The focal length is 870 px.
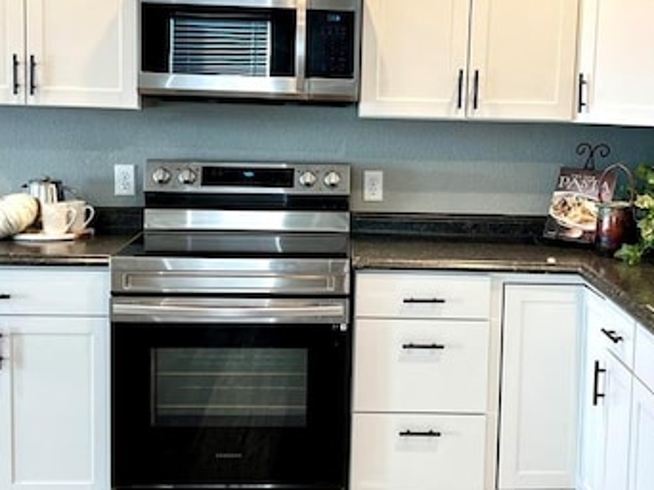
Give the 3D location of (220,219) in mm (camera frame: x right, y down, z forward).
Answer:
(-394, -99, 3274)

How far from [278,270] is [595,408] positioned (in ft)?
3.61

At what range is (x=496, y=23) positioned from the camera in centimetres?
302

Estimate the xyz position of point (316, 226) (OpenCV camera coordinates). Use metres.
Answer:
(-0.04, -0.07, 3.31)

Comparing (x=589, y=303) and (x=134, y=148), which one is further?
(x=134, y=148)

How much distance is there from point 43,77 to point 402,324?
4.96ft

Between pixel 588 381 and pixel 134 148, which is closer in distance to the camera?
pixel 588 381

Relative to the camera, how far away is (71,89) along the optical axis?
3.07 meters

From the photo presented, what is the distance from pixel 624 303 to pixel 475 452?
86 centimetres

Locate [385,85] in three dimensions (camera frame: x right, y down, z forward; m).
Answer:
(0.21, -0.57, 3.05)

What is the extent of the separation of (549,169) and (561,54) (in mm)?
535

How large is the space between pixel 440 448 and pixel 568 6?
5.27ft

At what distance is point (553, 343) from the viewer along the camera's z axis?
291 centimetres

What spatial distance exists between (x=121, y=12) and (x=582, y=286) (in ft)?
6.00

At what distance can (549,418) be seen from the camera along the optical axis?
2.95 metres

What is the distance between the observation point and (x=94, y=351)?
290cm

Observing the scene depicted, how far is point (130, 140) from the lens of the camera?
3.40 meters

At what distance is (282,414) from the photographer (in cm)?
289

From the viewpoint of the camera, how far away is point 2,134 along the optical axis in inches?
134

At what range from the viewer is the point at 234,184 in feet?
10.9
